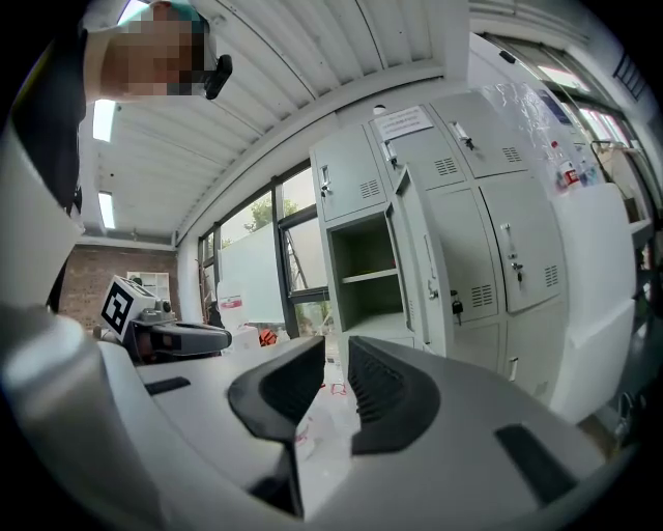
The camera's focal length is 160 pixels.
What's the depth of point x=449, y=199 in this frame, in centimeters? 42.8 centimeters
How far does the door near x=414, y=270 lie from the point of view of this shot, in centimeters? 36.5 centimeters
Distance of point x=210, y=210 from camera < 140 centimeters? no
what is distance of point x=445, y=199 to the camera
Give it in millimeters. 433 millimeters
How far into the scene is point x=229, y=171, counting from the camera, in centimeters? 172.9 centimeters
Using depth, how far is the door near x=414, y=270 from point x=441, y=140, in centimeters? 51.8 centimeters
